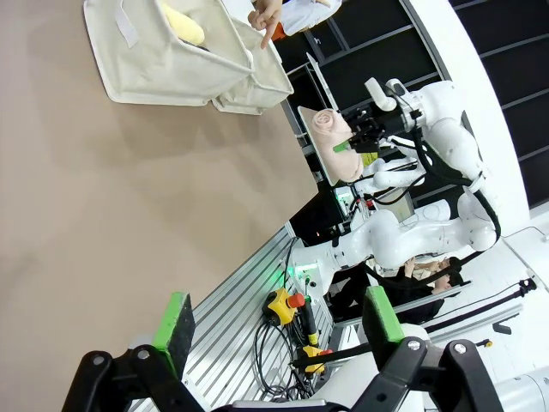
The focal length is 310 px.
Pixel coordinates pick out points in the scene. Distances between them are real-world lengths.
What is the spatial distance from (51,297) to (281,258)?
85.2 centimetres

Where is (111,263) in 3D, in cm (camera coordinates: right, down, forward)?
(-18.2, 5.9, 31.3)

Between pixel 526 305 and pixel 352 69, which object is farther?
pixel 352 69

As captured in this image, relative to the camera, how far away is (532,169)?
369.1 centimetres

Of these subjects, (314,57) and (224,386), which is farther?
(314,57)

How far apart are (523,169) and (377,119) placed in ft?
15.960

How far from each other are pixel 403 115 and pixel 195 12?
1.674 ft

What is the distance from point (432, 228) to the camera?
86.8cm

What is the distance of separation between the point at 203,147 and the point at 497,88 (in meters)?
4.956

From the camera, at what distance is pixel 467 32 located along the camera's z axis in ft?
11.362

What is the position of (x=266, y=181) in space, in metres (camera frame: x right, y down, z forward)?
(-0.018, -0.075, 0.783)

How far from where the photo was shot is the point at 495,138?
3.747 m

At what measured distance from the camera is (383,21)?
3813 millimetres

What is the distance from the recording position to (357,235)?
102.9 centimetres

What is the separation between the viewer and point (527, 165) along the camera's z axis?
3.703 metres

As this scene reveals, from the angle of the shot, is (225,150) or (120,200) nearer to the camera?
(120,200)

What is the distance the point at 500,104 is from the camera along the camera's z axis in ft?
11.915

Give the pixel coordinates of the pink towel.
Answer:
(331, 137)
